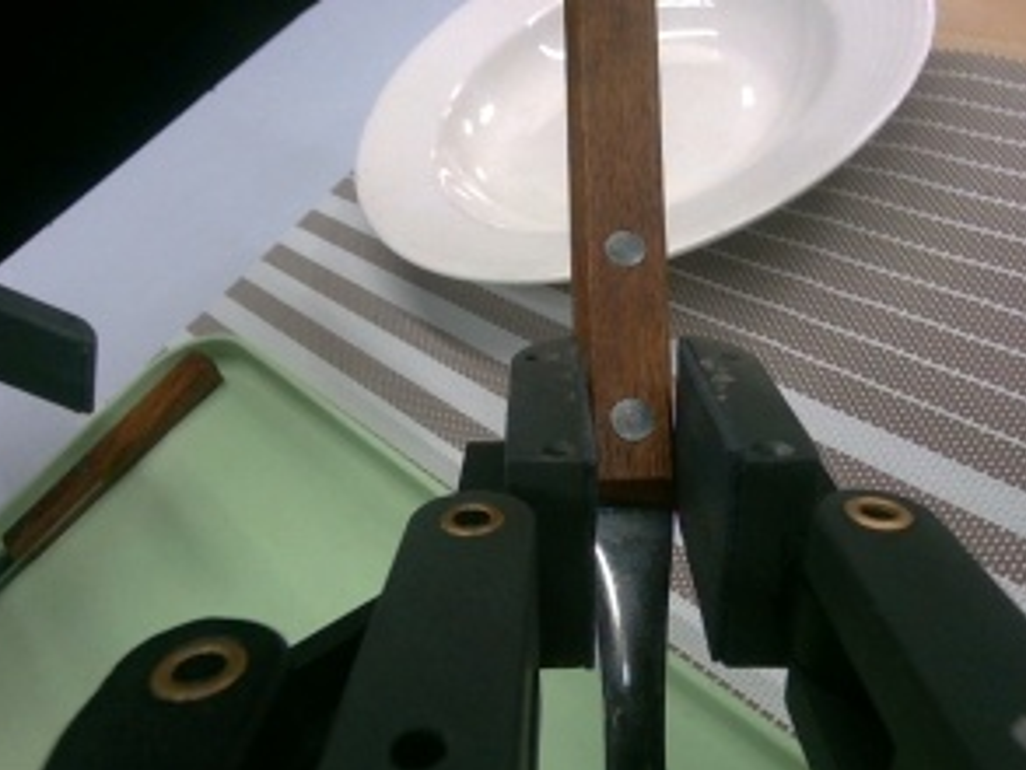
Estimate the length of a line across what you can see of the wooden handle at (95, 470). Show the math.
Physical span ~ 9.7 cm
Opposite edges: (11, 551), (211, 361)
Apparent span = sqrt((211 - 11)**2 + (551 - 361)**2) = 276 px
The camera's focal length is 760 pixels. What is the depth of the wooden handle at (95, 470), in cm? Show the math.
Distance from the camera = focal length * physical span / apparent span = 760 * 9.7 / 276 = 26.7 cm
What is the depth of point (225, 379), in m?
0.301
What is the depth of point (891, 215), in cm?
24.3
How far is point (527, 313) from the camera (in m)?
0.273
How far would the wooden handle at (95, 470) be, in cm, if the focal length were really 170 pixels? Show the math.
Distance from the camera = focal length * physical span / apparent span = 170 * 9.7 / 276 = 6.0 cm
